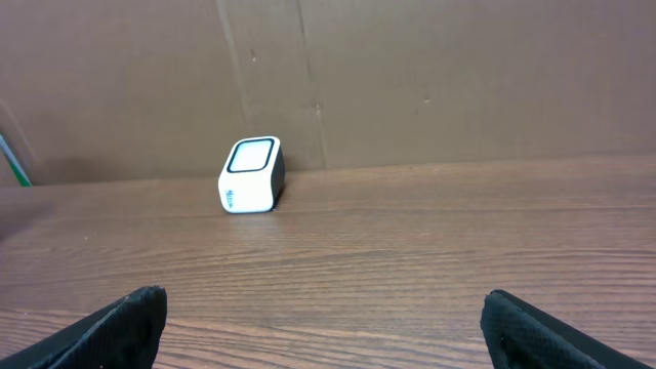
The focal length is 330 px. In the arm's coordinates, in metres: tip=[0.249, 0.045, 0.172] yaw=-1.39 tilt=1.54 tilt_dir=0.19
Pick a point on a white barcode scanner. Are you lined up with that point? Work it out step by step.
White barcode scanner: at (251, 178)
Going straight down, the gripper lands: below the picture
Offset right in the picture ≈ -0.140 m
Offset up in the picture ≈ 0.394 m
Picture right, in the arm's axes = (cos(yaw), sin(yaw)) = (cos(-1.39), sin(-1.39)) = (0.180, -0.984)
Picture up, in the arm's axes = (-sin(yaw), cos(yaw)) = (0.984, 0.180)
Move = offset right × picture right + offset up × picture up = -0.140 × (0.180, -0.984) + 0.394 × (0.984, 0.180) = (0.362, 0.209) m
New position = tip + move = (0.249, 0.045) + (0.362, 0.209) = (0.611, 0.254) m
Distance to move = √(0.362² + 0.209²) = 0.418 m
Lined up (within 0.02 m)? 0.418 ≥ 0.02, so no
